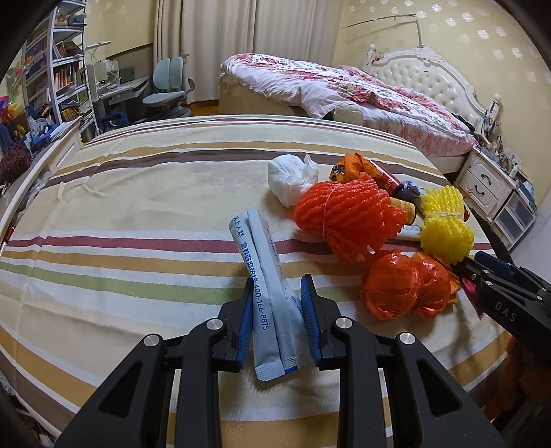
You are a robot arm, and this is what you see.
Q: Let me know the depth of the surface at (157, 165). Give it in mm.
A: 228 millimeters.
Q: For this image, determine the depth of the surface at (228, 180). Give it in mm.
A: 215 millimeters.
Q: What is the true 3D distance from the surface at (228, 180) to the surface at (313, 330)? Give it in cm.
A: 17.8 centimeters.
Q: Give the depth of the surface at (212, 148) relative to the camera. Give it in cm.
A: 26.2 centimeters.
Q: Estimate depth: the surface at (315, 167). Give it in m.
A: 0.186 meters.
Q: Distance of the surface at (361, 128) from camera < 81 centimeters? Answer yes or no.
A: Yes.
